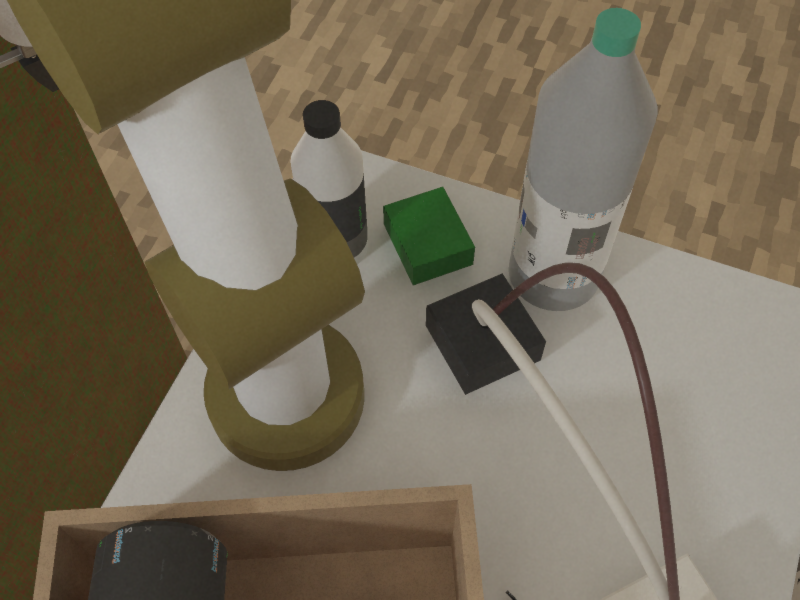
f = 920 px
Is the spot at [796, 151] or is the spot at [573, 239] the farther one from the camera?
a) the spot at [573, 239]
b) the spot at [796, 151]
b)

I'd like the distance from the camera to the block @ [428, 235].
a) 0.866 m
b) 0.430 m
a)

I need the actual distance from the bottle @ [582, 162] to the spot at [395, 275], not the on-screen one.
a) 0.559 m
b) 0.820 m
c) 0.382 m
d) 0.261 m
d)

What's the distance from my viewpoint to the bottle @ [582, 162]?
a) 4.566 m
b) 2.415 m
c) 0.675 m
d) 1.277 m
c)

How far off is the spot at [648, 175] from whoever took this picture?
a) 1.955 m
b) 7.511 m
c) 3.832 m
a)

